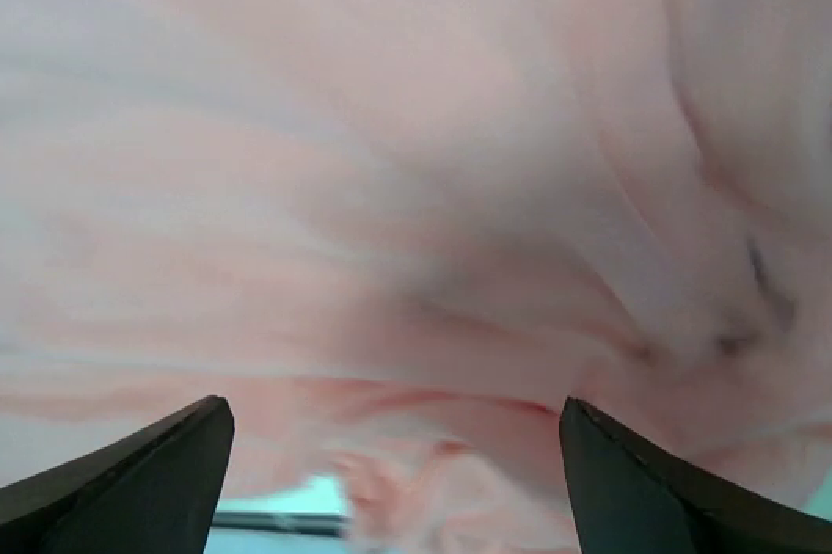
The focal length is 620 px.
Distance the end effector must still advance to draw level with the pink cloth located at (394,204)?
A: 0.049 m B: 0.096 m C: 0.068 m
C

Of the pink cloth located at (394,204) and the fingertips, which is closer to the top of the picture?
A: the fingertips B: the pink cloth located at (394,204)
B

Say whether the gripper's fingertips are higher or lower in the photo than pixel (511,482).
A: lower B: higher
B

